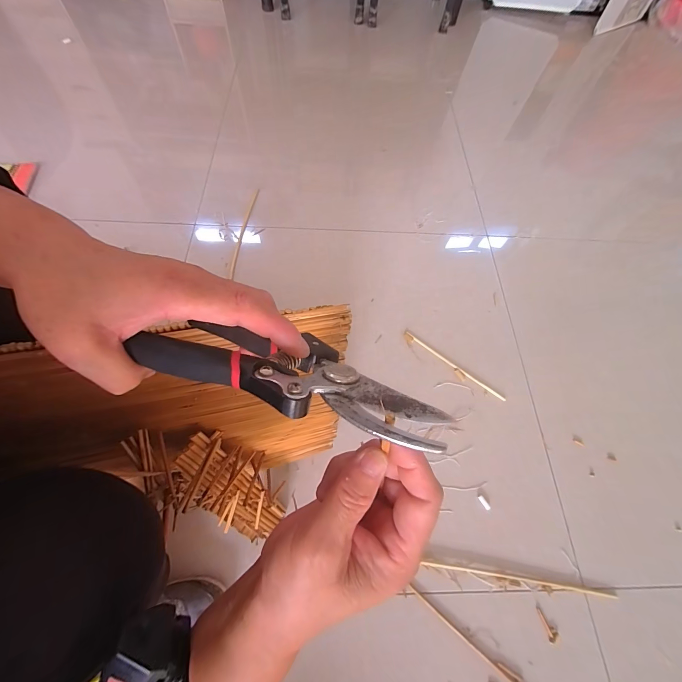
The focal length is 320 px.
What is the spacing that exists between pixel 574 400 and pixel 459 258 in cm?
41.7

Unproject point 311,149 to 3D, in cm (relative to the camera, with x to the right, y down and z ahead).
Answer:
(-19.0, -123.1, 207.6)

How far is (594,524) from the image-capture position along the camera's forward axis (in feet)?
1.919

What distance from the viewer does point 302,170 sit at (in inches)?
86.90

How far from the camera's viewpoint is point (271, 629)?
0.167 m

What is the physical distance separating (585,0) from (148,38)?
7.188ft

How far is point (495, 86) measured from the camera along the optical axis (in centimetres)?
176.5

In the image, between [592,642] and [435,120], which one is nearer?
[592,642]

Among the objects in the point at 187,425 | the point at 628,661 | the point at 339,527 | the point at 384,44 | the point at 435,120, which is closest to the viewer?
the point at 339,527

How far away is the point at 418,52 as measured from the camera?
1577 mm

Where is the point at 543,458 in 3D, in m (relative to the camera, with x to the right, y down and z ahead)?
(0.396, 0.230, 0.631)

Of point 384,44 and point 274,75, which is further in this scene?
point 274,75

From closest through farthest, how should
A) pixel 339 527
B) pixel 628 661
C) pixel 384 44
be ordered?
pixel 339 527
pixel 628 661
pixel 384 44

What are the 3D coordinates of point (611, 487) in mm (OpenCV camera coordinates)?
(516, 278, 613)

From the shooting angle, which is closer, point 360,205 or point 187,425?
point 187,425

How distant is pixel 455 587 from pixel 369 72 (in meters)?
2.157

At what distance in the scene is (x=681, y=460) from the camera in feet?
2.126

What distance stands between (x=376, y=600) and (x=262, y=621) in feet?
0.202

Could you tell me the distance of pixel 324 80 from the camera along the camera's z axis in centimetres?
176.7

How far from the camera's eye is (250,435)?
17.81 inches

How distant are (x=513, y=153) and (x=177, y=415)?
8.586ft

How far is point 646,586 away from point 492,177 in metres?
2.492

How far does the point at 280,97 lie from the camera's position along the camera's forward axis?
73.95 inches
